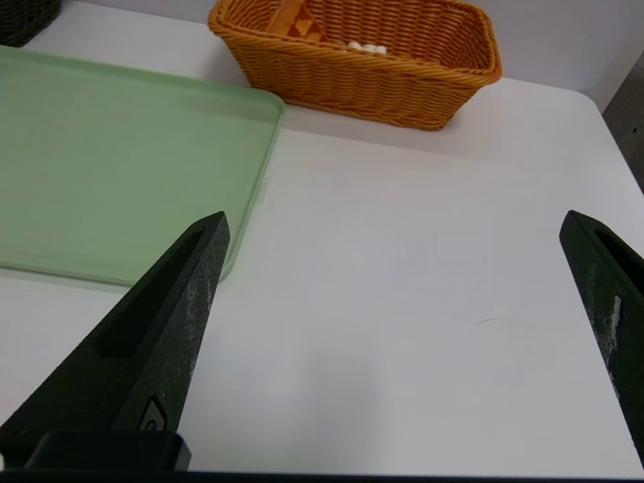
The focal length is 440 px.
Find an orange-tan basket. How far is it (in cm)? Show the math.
Position in the image: (366, 86)
Endpoints: (239, 65), (501, 65)
Size in pixels = 501 − 239 = 262 px
True size ≈ 26.6 cm
Distance from the camera = focal length × true size ÷ size in pixels = 440 × 26.6 ÷ 262 = 44.7 cm
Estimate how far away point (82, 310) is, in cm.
29.3
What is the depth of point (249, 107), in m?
0.466
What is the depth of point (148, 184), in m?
0.373
